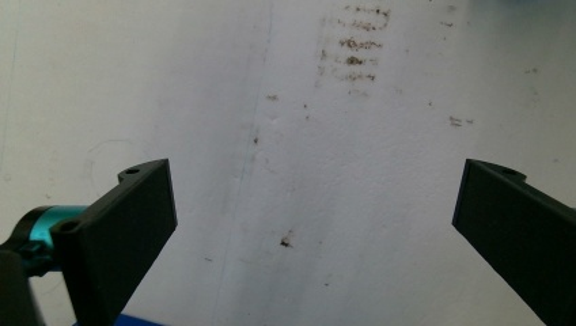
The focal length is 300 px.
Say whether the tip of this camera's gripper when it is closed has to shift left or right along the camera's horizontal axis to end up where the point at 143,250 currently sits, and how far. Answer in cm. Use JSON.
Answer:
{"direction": "left", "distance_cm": 4.9}

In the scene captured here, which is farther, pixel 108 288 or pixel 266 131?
pixel 266 131

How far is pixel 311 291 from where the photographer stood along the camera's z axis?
0.705 feet

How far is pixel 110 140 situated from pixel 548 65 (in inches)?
12.06

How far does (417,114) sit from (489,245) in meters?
0.135

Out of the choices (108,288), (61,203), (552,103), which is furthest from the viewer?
(61,203)

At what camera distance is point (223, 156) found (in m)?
0.210

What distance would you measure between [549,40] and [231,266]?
266 mm

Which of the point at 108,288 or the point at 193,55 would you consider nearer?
the point at 108,288

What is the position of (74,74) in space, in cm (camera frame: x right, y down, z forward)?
(-15.5, -6.4, 21.1)

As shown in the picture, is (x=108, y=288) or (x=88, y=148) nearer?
(x=108, y=288)

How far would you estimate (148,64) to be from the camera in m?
0.208

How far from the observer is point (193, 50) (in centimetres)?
20.5

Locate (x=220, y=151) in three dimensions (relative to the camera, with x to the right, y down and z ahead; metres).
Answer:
(-0.048, -0.008, 0.210)

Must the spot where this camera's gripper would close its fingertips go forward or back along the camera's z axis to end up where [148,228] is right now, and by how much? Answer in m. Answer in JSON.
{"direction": "back", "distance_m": 0.030}

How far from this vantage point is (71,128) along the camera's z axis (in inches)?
8.43

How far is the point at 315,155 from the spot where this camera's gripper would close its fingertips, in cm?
9.5

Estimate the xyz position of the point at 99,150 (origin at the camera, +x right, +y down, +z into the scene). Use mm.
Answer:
(-138, -10, 214)

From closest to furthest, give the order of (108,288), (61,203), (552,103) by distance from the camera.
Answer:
(108,288) < (552,103) < (61,203)

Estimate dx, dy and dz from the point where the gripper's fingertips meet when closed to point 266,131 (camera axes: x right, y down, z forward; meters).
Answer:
(-0.024, -0.030, 0.094)

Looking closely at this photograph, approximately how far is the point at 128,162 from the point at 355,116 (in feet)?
0.545

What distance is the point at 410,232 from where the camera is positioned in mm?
208

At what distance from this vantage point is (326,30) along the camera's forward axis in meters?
0.200

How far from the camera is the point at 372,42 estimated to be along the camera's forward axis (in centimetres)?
19.9

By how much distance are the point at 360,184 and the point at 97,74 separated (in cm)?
20.4

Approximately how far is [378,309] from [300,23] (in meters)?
0.210

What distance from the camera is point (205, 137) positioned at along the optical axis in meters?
0.210
